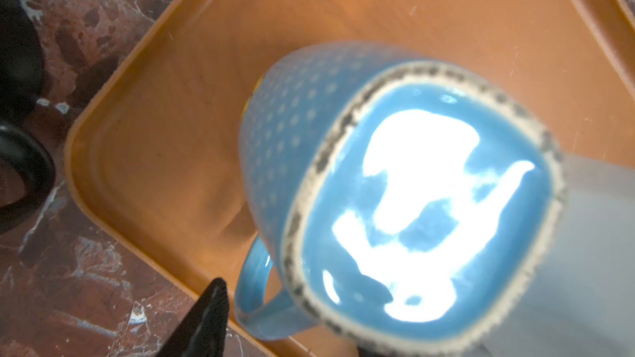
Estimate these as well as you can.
Prompt: Please indicate whether the handle located at (9, 140) is to the left or right of the robot's gripper in the image.
Response: left

Prompt: Does a forward move of 2.7 centimetres take the gripper's fingertips past the handle located at (9, 140)?
Response: Nope.

